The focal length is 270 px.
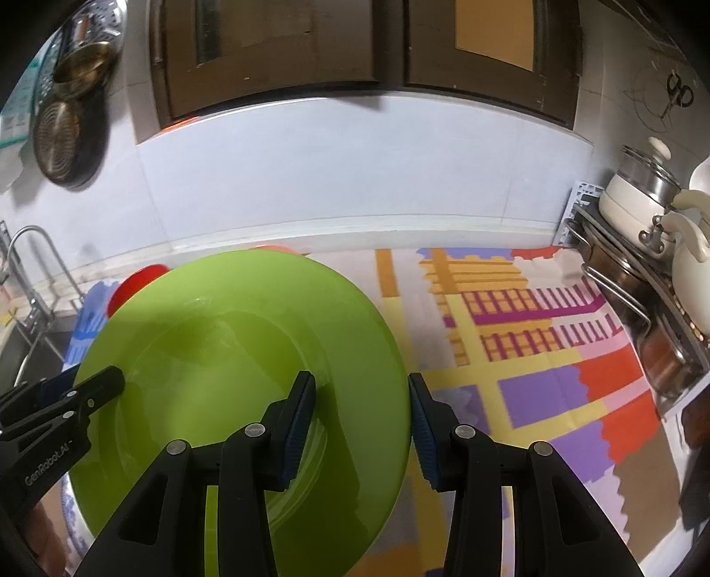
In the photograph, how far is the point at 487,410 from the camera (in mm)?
236

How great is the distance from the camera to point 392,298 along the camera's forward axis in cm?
34.7

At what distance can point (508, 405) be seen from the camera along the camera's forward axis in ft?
0.777

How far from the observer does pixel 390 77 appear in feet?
0.938

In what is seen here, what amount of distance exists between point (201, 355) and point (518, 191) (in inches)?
18.36

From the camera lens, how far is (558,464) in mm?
54

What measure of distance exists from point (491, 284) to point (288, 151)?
33.4cm

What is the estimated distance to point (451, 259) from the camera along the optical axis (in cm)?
39.3

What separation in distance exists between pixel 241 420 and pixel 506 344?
0.950 ft

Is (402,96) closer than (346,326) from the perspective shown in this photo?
No

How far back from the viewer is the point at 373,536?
72 mm

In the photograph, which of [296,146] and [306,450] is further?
[296,146]

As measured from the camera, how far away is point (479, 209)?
15.18 inches

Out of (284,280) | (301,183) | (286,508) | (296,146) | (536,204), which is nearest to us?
(286,508)

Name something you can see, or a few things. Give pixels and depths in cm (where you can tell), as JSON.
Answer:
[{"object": "colourful mat", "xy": [532, 337], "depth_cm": 29.6}, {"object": "kettle", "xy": [656, 248]}]

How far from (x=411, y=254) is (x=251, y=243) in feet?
0.789

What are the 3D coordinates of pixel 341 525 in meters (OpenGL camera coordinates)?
(-0.006, -0.082, -0.078)

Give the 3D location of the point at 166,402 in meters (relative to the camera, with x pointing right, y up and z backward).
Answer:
(-0.115, -0.058, -0.126)
